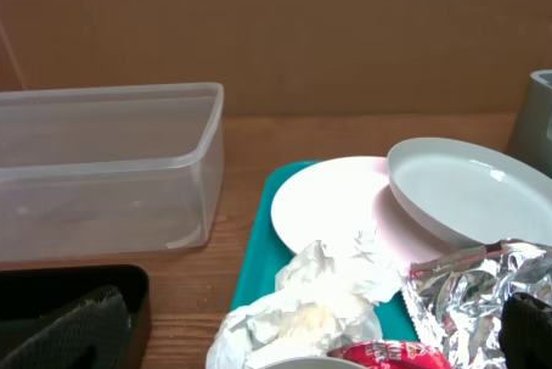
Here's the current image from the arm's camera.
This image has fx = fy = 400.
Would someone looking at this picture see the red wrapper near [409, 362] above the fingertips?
no

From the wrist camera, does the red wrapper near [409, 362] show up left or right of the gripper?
right

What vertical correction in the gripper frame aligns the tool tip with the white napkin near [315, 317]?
114 mm down

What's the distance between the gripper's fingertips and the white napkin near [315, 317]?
155 mm

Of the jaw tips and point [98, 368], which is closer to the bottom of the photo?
point [98, 368]

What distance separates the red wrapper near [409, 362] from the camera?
237 mm

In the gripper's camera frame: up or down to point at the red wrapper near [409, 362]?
down

